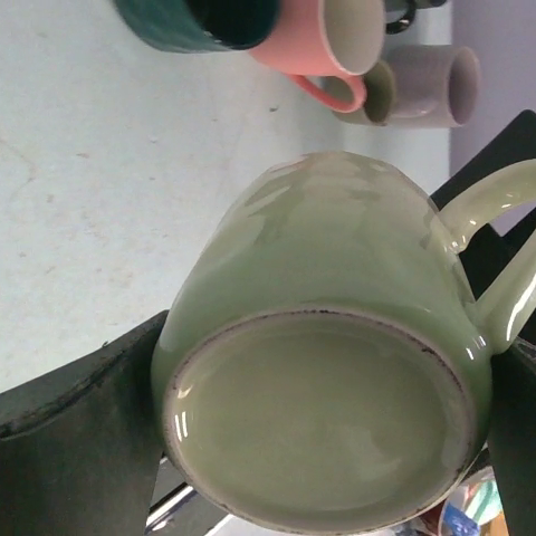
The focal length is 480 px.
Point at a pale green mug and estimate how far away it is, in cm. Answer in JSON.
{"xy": [332, 337], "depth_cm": 9.7}
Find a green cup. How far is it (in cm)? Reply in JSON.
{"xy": [187, 27], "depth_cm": 29.8}
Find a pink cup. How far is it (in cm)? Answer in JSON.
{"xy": [352, 27], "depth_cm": 40.0}
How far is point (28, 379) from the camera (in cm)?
33.7
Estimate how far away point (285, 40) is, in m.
0.37
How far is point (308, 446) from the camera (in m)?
0.11
